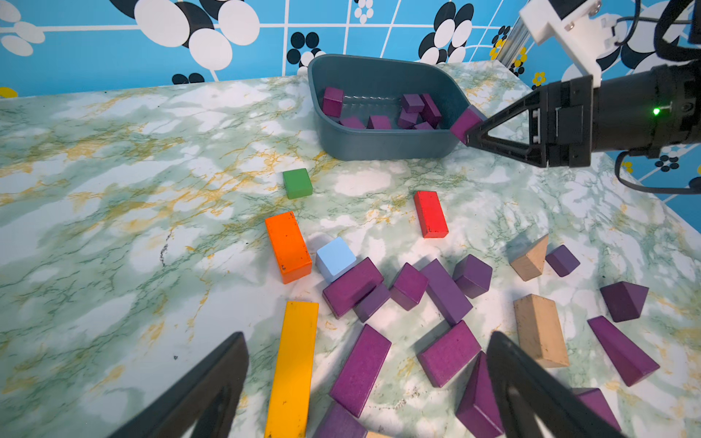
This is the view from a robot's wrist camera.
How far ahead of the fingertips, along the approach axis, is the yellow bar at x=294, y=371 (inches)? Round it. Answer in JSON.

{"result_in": 2}

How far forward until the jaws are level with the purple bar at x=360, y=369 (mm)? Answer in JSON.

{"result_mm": 66}

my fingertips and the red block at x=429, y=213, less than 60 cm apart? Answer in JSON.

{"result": true}

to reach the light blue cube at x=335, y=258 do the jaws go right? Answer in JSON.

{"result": false}

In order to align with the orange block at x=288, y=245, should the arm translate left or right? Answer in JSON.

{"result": "left"}

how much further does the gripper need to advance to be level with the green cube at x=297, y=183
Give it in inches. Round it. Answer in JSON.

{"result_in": 9}

